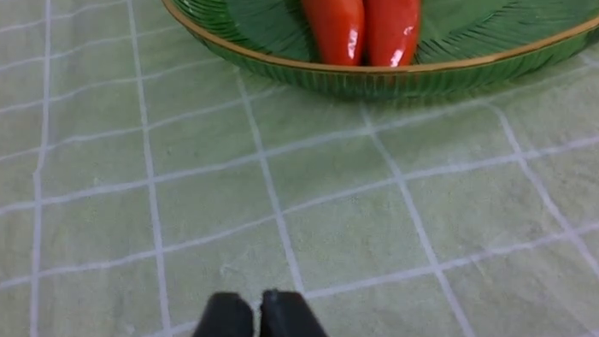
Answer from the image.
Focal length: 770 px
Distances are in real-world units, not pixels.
Operator: For the log: distance between the point at (283,280) and the point at (557,6)? Tell me briefly.
Robot: Straight line: 7.7 inches.
Operator: How far does the point at (49,54) sit from the point at (70,215)? Tell me briefly.
Robot: roughly 5.2 inches
Operator: I'd like to know which is nearer the camera: the point at (588,199) or the point at (171,99). Tell me briefly.
Robot: The closer one is the point at (588,199).
Operator: camera to the point at (49,54) longer than camera to the point at (70,215)?
Robot: Yes
Operator: Please report the distance between the lens and the point at (314,296). Tell me briefly.
Robot: 10.4 inches from the camera.
Operator: What's the distance to the point at (283,280) from the camera position? Tell me briefly.
Robot: Around 10.7 inches.
Operator: Could you estimate how far the point at (557,6) is from the camera? Tell me briefly.
Robot: Roughly 14.5 inches.
